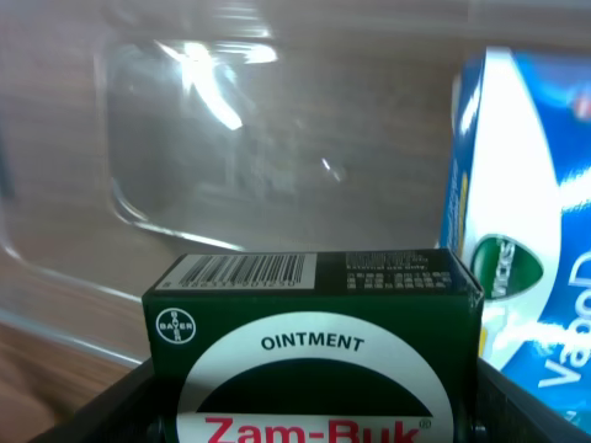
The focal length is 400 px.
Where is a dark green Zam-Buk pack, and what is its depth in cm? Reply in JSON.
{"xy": [314, 345], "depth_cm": 7.4}
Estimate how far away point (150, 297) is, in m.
0.074
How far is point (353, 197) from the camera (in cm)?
20.8
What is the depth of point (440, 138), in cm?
18.8
